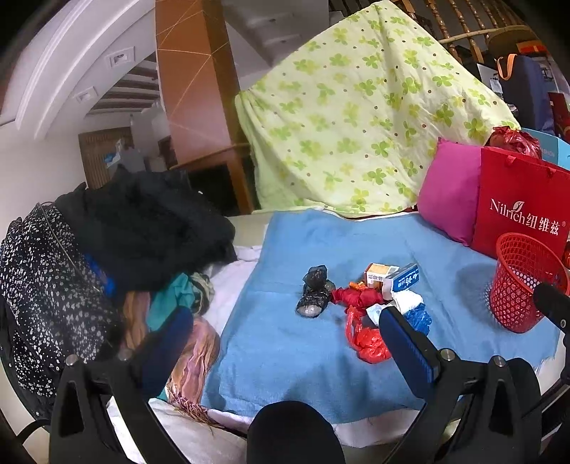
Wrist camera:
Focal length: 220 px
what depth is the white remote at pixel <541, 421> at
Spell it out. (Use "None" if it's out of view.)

None

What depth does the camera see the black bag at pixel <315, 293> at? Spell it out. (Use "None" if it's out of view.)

Fifty-one centimetres

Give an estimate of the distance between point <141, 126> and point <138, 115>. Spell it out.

Thirty-three centimetres

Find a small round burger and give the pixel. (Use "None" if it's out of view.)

None

